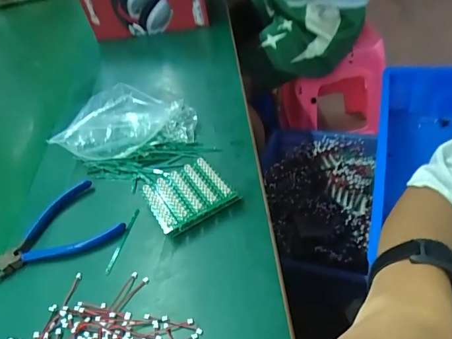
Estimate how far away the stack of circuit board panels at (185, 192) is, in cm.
42.6
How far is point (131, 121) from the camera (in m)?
0.46
